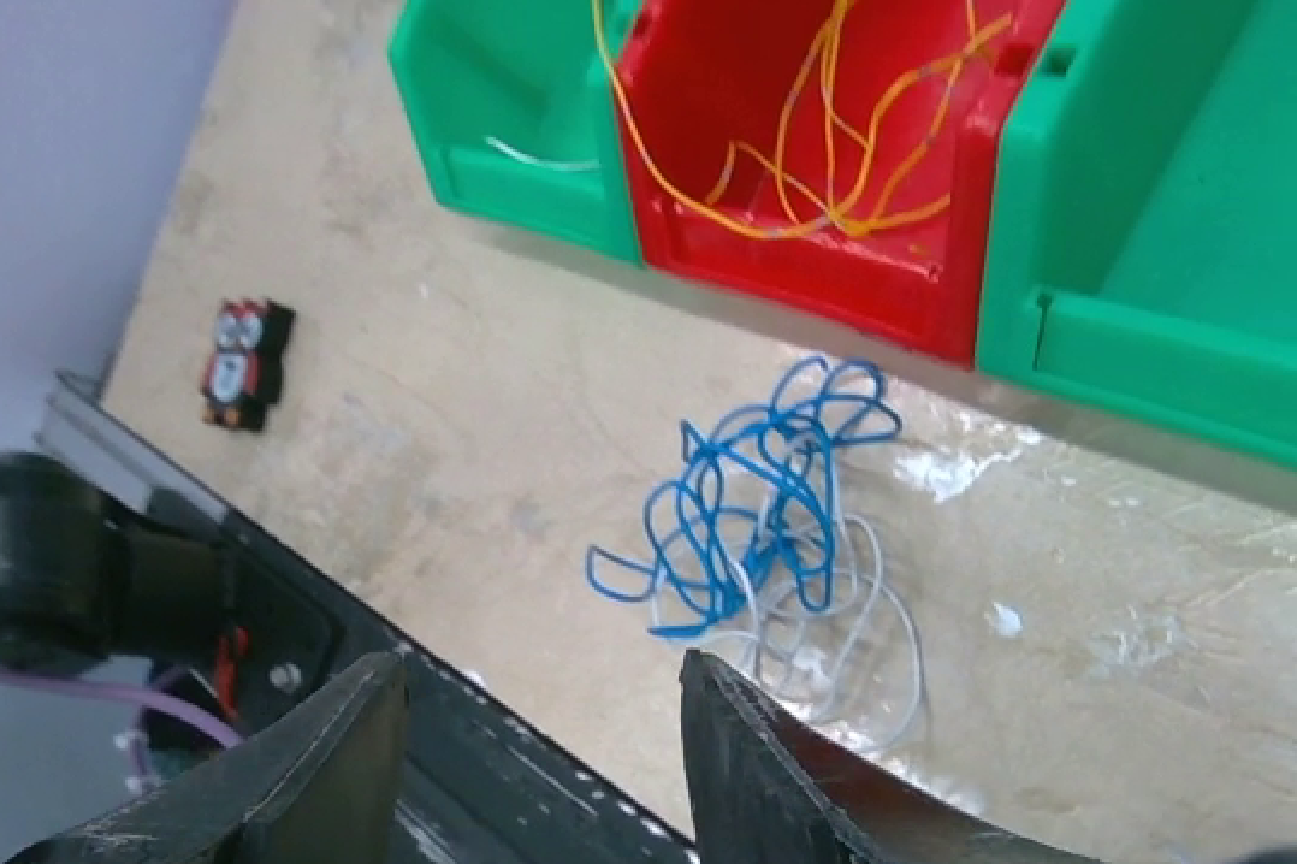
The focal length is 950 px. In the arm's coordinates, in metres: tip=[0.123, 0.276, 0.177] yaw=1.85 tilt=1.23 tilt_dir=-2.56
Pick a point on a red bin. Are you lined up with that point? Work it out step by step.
Red bin: pixel (715, 49)
Going straight down, the gripper lands at: (915, 730)
Offset right in the picture ≈ -0.019 m
Offset up in the picture ≈ 0.203 m
Picture right, in the arm's axes = (cos(yaw), sin(yaw)) = (cos(1.85), sin(1.85)) = (-0.276, 0.961)
Picture up, in the arm's axes = (-sin(yaw), cos(yaw)) = (-0.961, -0.276)
Move = offset right * picture right + offset up * picture up = -0.019 * (-0.276, 0.961) + 0.203 * (-0.961, -0.276) = (-0.190, -0.074) m
Target = tip + move = (0.123, 0.276) + (-0.190, -0.074) = (-0.067, 0.202) m
Distance to move = sqrt((-0.190)^2 + (-0.074)^2) = 0.204 m
Lined up (within 0.02 m)? 0.204 >= 0.02, so no
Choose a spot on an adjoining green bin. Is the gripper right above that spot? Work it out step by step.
Adjoining green bin: pixel (496, 66)
Going straight down, the gripper lands at: (915, 730)
Offset right in the picture ≈ -0.123 m
Offset up in the picture ≈ 0.266 m
Picture right, in the arm's axes = (cos(yaw), sin(yaw)) = (cos(1.85), sin(1.85)) = (-0.276, 0.961)
Picture up, in the arm's axes = (-sin(yaw), cos(yaw)) = (-0.961, -0.276)
Move = offset right * picture right + offset up * picture up = -0.123 * (-0.276, 0.961) + 0.266 * (-0.961, -0.276) = (-0.222, -0.192) m
Target = tip + move = (0.123, 0.276) + (-0.222, -0.192) = (-0.099, 0.084) m
Distance to move = sqrt((-0.222)^2 + (-0.192)^2) = 0.294 m
Lined up (within 0.02 m)? 0.294 >= 0.02, so no
